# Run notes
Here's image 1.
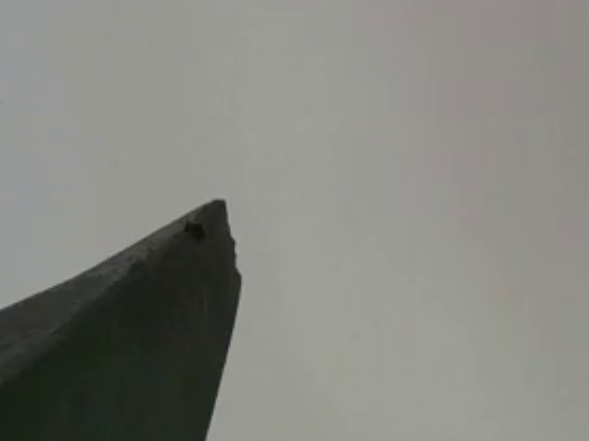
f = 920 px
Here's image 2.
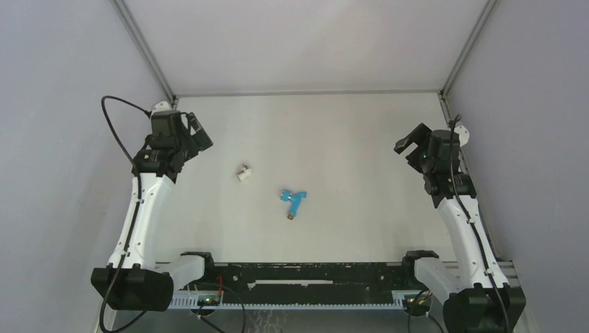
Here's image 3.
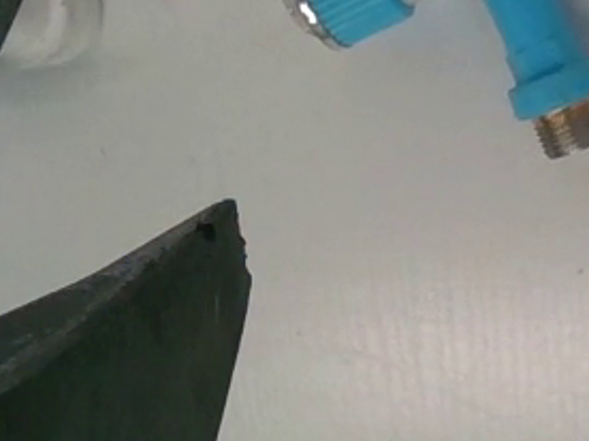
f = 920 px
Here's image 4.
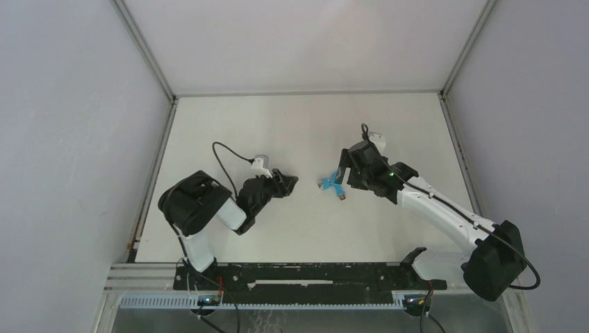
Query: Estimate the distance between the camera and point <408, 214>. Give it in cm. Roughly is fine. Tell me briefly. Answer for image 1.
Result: The depth at point <408, 214> is 41 cm.
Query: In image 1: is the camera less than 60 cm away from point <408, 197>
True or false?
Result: true
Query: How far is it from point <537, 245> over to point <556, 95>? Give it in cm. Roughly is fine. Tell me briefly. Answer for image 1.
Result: distance from point <537, 245> to point <556, 95> is roughly 6 cm
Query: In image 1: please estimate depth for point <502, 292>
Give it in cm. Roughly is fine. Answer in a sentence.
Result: From where the picture was taken, point <502, 292> is about 38 cm away.
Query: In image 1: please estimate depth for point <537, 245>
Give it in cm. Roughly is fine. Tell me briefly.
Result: Point <537, 245> lies at roughly 36 cm from the camera.
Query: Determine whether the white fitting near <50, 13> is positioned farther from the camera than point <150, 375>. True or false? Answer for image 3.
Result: true
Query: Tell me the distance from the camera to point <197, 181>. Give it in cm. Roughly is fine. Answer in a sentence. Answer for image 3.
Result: The distance between the camera and point <197, 181> comes out to 33 cm.
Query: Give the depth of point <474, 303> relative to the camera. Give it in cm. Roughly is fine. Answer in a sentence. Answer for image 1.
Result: As far as I can tell, point <474, 303> is 38 cm from the camera.
